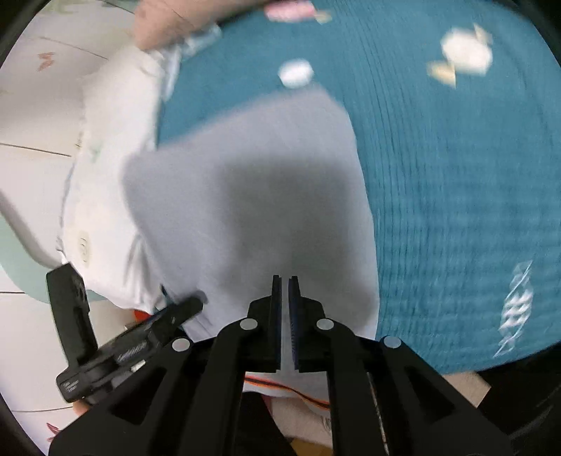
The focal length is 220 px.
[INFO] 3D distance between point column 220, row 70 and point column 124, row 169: 26.1 centimetres
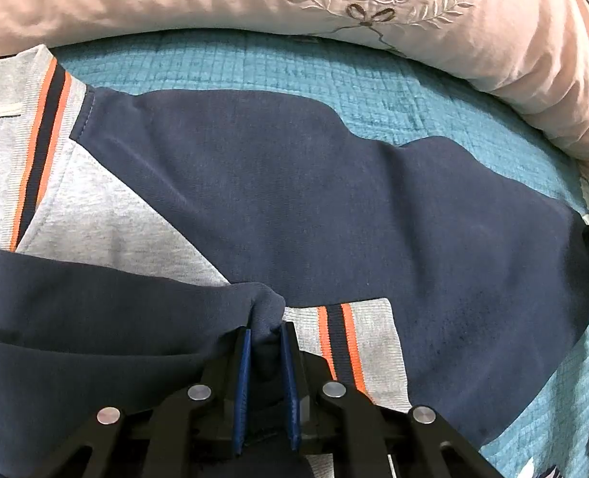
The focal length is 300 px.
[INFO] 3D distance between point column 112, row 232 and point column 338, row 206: 11.0 centimetres
